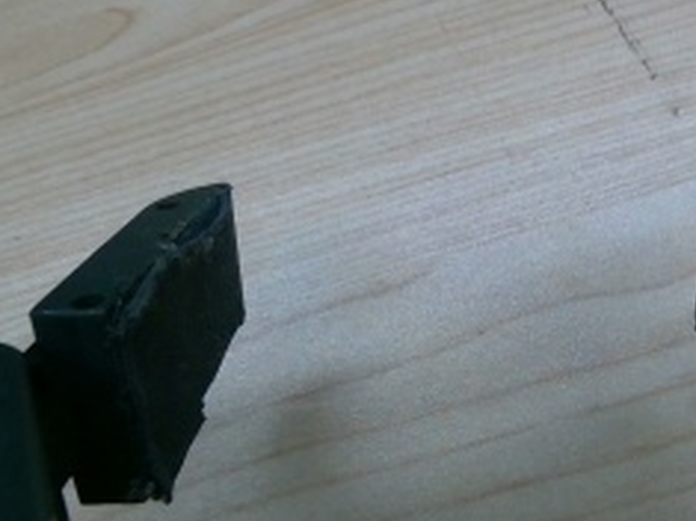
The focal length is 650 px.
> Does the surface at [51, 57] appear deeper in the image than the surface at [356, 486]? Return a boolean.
true
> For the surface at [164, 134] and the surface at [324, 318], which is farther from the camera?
the surface at [164, 134]
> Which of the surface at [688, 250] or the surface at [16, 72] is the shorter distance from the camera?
the surface at [688, 250]
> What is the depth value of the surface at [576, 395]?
11.0 cm
